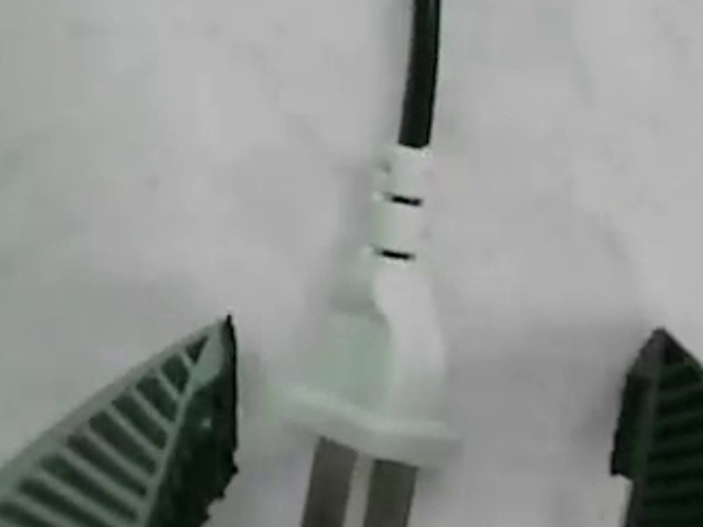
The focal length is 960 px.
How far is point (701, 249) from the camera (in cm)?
12.3
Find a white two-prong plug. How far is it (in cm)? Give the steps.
Location: (369, 390)
Edges: (302, 369), (447, 356)
Apparent size = √((447 − 302)² + (369 − 356)²) = 146 px
Real size ≈ 2.2 cm
Depth = focal length × real size / apparent size = 960 × 2.2 / 146 = 14.5 cm
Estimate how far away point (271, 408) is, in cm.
14.6
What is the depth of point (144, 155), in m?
0.145
